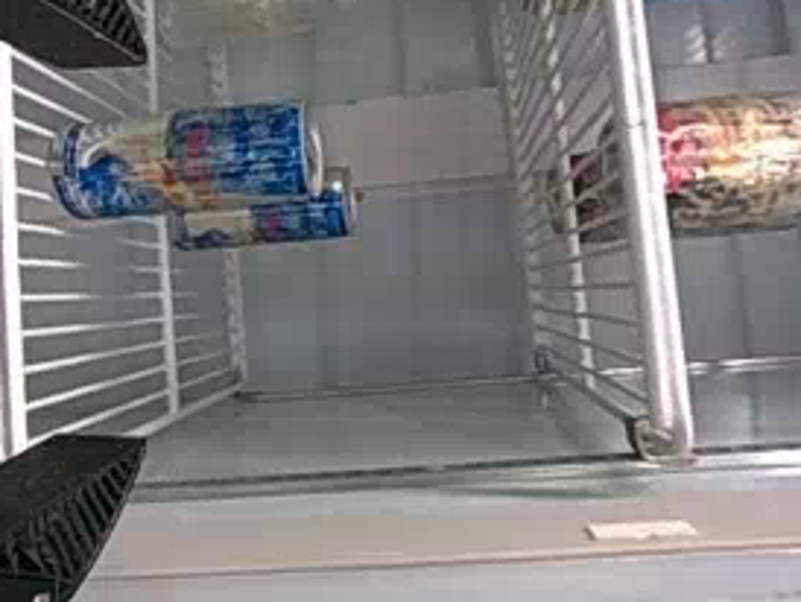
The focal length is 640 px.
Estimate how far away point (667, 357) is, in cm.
24.7
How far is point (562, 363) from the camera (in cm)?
53.1
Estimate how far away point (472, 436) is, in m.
0.36
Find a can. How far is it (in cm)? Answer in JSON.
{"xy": [302, 220], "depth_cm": 45.0}
